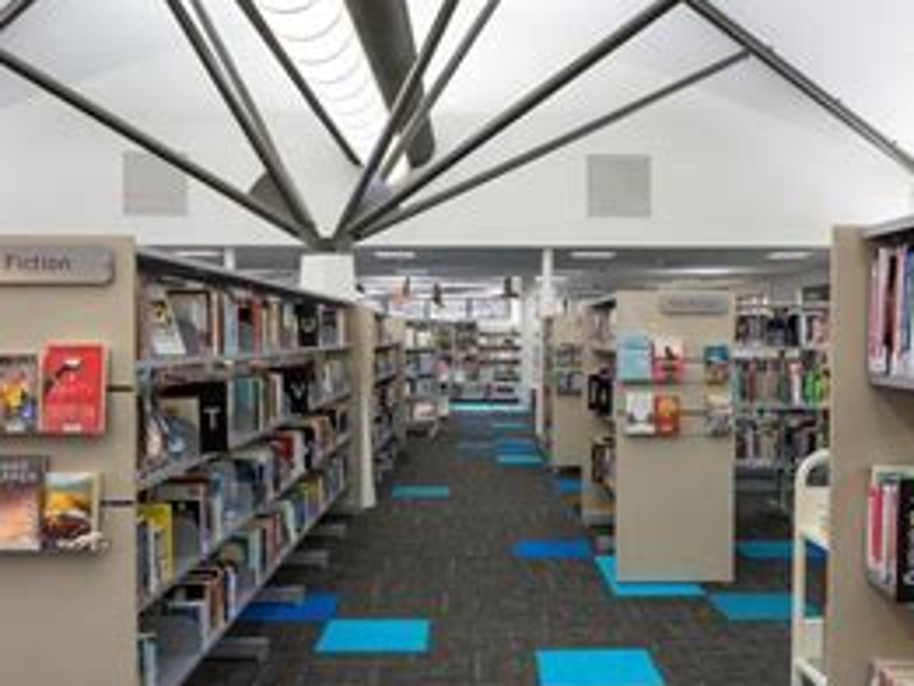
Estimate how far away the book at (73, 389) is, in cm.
296.5
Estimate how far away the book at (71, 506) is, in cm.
297.5
